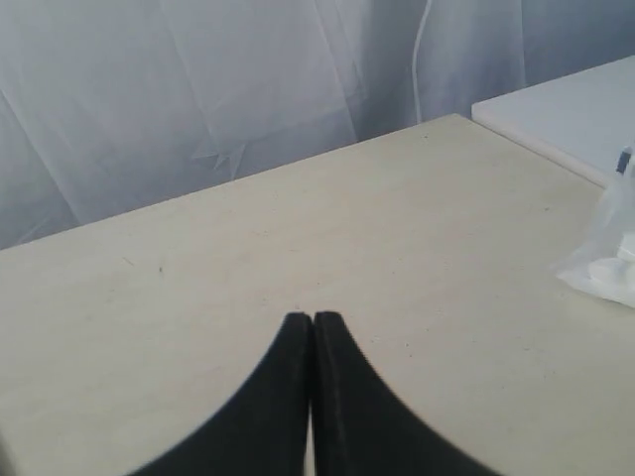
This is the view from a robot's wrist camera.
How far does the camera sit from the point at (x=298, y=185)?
63.4 cm.
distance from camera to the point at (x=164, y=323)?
Its depth is about 45.0 cm.
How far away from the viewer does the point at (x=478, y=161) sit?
Estimated at 58.7 cm.
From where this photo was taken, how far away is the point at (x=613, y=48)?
It's 84.9 cm away.
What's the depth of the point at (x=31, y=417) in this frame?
About 38.5 cm from the camera.
